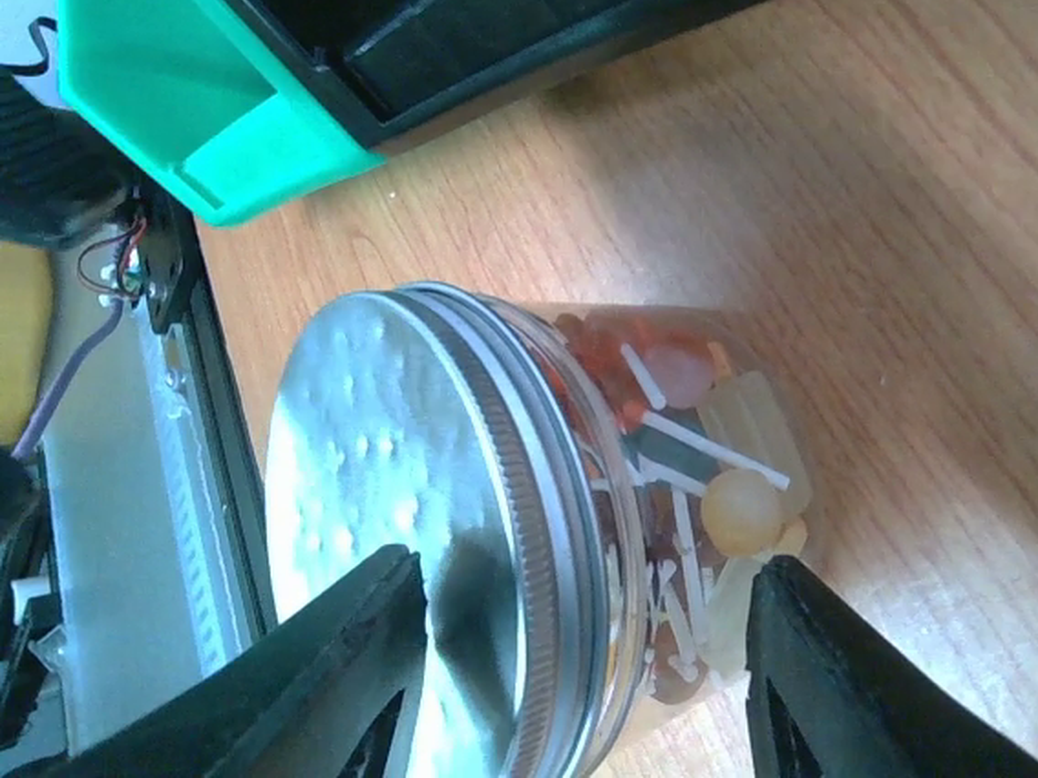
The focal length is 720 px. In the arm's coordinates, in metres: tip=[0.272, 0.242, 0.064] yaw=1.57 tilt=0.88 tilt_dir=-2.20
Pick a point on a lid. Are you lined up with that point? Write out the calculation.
Lid: pixel (421, 435)
Spot straight below the gripper: (593, 592)
Gap right in the image ≈ -0.023 m
Gap up in the image ≈ 0.019 m
Image right, in the arm's axes = (cos(yaw), sin(yaw)) = (cos(1.57), sin(1.57)) = (0.001, 1.000)
Image up, in the arm's axes = (-sin(yaw), cos(yaw)) = (-1.000, 0.001)
Move = gap right × image right + gap up × image up = -0.023 × (0.001, 1.000) + 0.019 × (-1.000, 0.001) = (-0.019, -0.023) m
New position = tip + move = (0.272, 0.242) + (-0.019, -0.023) = (0.253, 0.219) m
Distance to move = √((-0.019)² + (-0.023)²) = 0.030 m
Lined up (within 0.02 m)? 0.030 ≥ 0.02, so no
